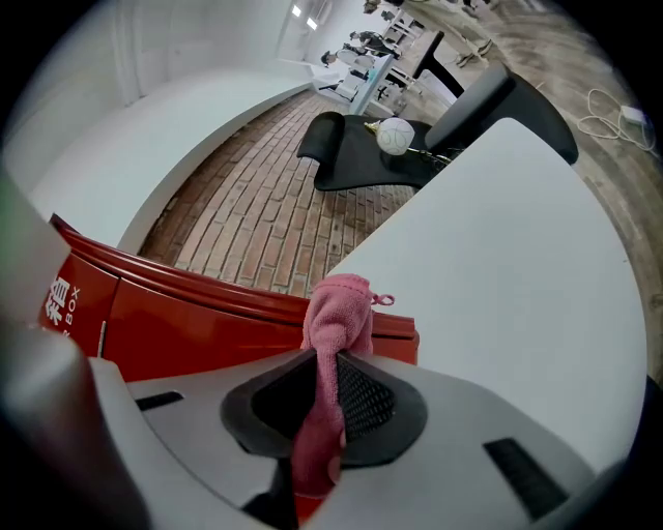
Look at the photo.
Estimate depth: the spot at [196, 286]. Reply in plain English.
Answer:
The distance between the camera and the spot at [196, 286] comes out to 9.8 centimetres.
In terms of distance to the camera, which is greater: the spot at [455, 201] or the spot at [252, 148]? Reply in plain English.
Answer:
Of the spot at [455, 201] and the spot at [252, 148], the camera is farther from the spot at [252, 148].
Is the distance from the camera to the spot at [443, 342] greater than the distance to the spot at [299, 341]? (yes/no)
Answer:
Yes.
